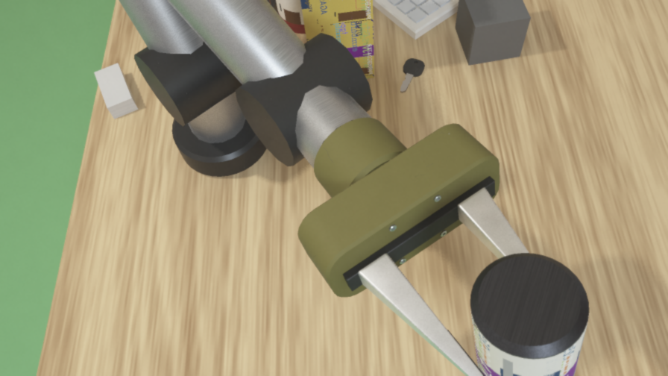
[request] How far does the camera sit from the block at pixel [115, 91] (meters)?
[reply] 0.667 meters
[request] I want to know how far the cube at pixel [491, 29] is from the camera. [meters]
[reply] 0.630 meters
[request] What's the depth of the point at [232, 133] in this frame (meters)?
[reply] 0.599 meters
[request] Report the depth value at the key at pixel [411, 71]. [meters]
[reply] 0.671 meters
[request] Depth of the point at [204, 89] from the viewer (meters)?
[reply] 0.521 meters
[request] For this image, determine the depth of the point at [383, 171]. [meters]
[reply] 0.389 meters
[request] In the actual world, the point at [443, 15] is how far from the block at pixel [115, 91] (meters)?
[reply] 0.383 meters
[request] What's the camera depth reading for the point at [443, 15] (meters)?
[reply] 0.700 meters
